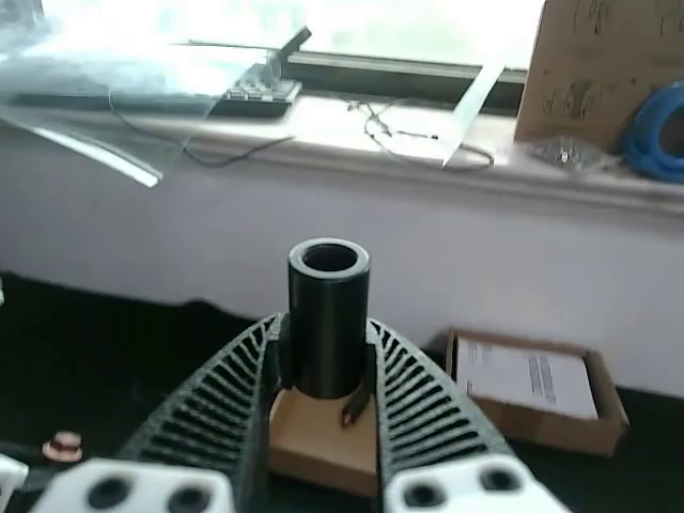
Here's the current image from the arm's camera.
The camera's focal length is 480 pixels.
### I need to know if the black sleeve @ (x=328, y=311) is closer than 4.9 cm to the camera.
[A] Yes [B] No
B

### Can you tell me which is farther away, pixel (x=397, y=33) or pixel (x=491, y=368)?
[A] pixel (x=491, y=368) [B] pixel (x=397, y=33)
B

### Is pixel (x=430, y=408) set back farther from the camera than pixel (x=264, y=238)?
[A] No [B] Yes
A

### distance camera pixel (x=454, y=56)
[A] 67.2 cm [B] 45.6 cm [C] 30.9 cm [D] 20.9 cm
A

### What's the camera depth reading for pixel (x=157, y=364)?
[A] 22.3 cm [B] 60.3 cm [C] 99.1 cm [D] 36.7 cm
B

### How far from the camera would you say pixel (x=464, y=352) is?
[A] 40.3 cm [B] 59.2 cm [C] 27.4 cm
B

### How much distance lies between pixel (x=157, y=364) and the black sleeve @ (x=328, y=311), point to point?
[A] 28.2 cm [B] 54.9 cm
B

